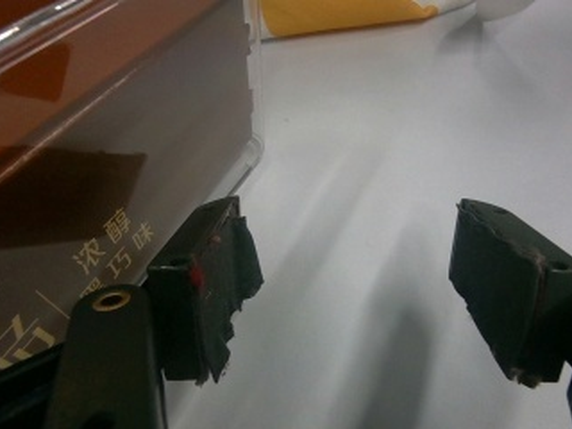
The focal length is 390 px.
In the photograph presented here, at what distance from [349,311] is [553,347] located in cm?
5.8

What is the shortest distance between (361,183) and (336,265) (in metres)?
0.036

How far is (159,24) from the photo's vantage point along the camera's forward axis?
8.1cm

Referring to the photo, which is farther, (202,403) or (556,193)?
(556,193)

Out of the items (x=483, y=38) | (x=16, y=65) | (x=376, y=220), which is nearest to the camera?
(x=16, y=65)

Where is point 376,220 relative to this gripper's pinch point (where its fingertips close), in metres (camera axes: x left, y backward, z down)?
(-0.014, -0.023, 0.000)

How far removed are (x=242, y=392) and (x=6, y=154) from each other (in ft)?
0.247

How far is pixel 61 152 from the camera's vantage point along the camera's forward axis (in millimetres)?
72

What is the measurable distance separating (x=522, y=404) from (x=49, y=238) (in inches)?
4.74

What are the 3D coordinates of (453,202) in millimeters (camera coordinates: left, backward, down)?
(-61, -138, -4)

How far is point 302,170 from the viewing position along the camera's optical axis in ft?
0.479

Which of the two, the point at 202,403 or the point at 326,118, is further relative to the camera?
the point at 326,118

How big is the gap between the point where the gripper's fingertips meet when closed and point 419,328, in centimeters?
3.8

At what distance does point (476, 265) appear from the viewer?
3.04 inches

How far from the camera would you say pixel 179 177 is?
0.108m

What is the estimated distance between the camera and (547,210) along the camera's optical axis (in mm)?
136

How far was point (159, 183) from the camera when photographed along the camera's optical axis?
101mm

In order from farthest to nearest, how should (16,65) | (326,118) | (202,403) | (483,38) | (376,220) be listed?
1. (483,38)
2. (326,118)
3. (376,220)
4. (202,403)
5. (16,65)

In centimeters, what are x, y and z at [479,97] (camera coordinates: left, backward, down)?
(-8.9, -17.2, -5.4)

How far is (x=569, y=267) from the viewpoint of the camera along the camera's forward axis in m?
0.061

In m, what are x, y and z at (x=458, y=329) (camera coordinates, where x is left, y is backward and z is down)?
(-0.051, -0.111, 0.034)

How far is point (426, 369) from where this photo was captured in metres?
0.105

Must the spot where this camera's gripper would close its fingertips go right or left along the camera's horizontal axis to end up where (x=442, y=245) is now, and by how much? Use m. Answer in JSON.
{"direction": "right", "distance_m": 0.035}

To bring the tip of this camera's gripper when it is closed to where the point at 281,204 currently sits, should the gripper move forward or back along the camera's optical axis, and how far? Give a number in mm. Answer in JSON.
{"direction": "forward", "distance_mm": 26}

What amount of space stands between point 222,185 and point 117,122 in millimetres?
53

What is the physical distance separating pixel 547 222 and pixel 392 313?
0.232ft
